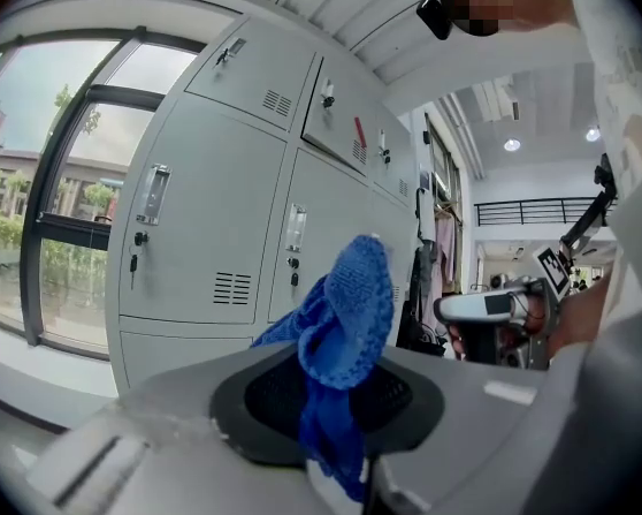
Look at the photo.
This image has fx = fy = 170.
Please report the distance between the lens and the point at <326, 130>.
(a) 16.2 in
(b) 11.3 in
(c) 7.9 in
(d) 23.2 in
(a)
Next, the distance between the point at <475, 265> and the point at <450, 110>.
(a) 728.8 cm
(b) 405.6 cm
(b)
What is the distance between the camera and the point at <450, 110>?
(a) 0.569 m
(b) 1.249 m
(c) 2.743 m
(c)
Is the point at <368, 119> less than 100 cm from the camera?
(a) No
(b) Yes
(b)
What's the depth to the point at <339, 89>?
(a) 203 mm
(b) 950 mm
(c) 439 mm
(c)
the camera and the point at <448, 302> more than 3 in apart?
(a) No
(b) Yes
(b)
